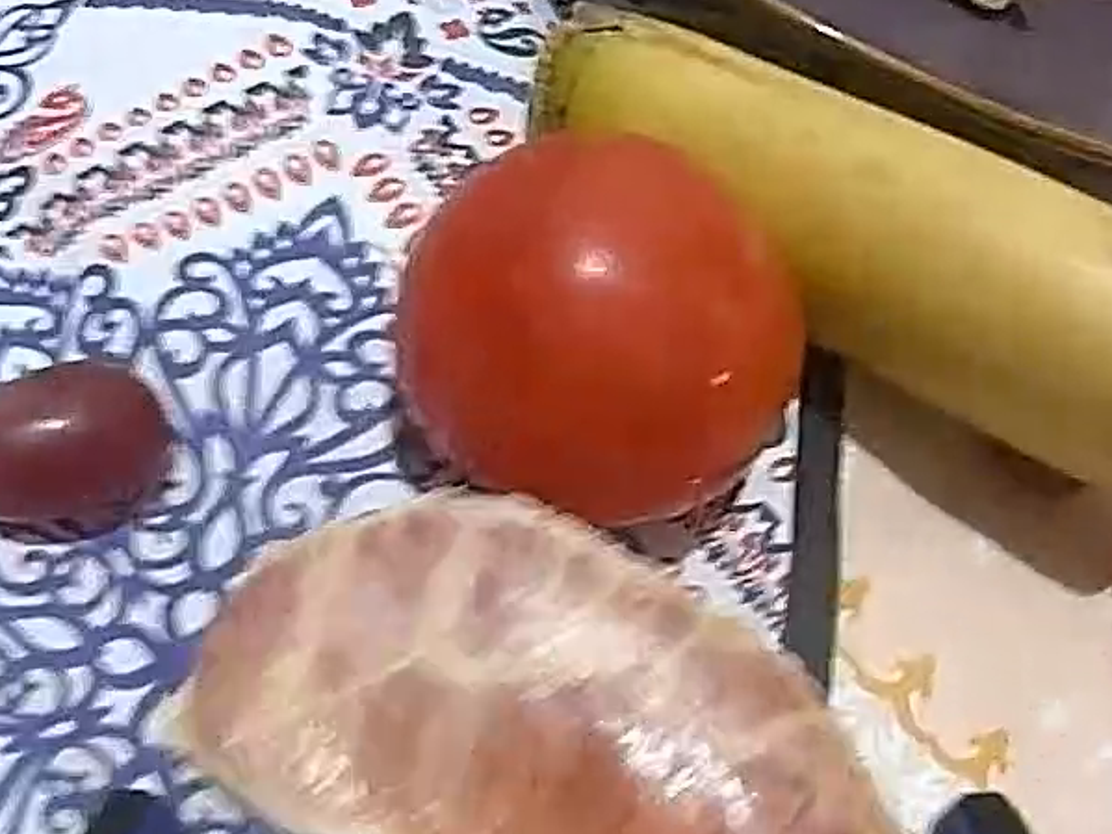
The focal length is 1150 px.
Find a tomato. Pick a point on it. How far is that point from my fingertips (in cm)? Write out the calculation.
Where the fingertips would meet: pixel (560, 807), depth ≈ 13.1 cm
Tomato: pixel (594, 318), depth ≈ 12.1 cm
Forward = object depth - fingertip depth = 12.1 - 13.1 = -1.0 cm
Right of the fingertips ≈ 0.4 cm
Down from the fingertips ≈ -5.5 cm
Straight-line distance = √(forward² + right² + down²) = √((-1.0)² + 0.4² + (-5.5)²) = 5.6 cm
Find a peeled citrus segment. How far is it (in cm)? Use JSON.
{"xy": [450, 688], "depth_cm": 11.8}
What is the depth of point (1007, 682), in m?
0.148
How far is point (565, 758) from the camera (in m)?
0.116
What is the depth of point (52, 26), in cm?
17.3
